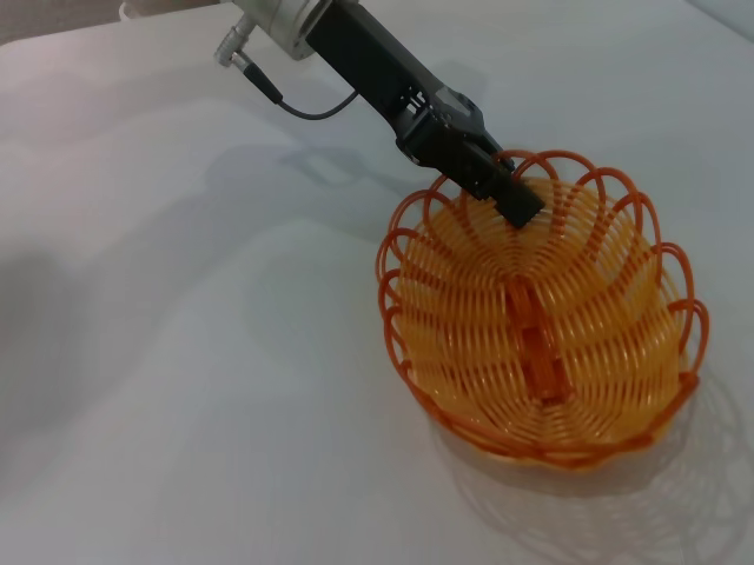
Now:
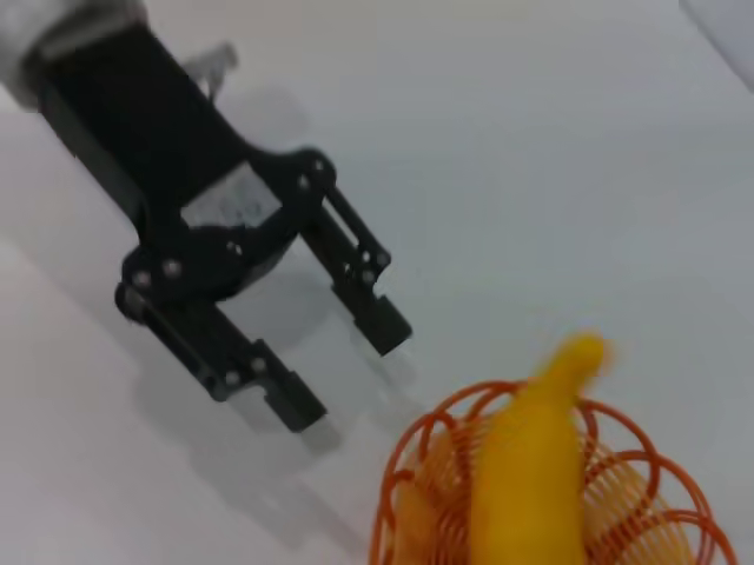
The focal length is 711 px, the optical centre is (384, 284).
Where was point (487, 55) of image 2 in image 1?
[458, 21]
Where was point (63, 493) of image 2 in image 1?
[188, 300]
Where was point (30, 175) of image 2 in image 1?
[137, 146]
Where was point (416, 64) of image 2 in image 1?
[404, 36]
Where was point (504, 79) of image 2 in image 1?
[474, 32]
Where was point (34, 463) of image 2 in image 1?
[167, 287]
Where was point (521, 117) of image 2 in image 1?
[489, 51]
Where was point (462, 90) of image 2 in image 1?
[441, 44]
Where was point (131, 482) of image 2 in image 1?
[233, 288]
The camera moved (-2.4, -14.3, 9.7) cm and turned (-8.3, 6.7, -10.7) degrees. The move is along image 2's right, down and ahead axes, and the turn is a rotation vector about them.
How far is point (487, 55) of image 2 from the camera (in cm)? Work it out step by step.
Same point in image 1: (458, 21)
Lens distortion: small
Without the rotation = (458, 21) rotated by (8.3, -6.7, 10.7) degrees = (437, -88)
Disparity in y = -88 - 55 = -143 px
Pixels from centre = -88 - 284 = -372 px
Depth = (focal length × move down - pixels from centre × move ahead) / disparity = (711 × (-14.3) - (-372) × 9.7) / (-143) = (-10167.3 - (-3608.4)) / (-143) = -6558.9 / (-143) = 45.9 cm
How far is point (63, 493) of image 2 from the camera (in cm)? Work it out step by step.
Same point in image 1: (188, 300)
Lens distortion: small
Without the rotation = (188, 300) rotated by (8.3, -6.7, 10.7) degrees = (103, 149)
Disparity in y = 149 - 493 = -344 px
Pixels from centre = 149 - 284 = -135 px
Depth = (focal length × move down - pixels from centre × move ahead) / disparity = (711 × (-14.3) - (-135) × 9.7) / (-344) = (-10167.3 - (-1309.5)) / (-344) = -8857.8 / (-344) = 25.7 cm
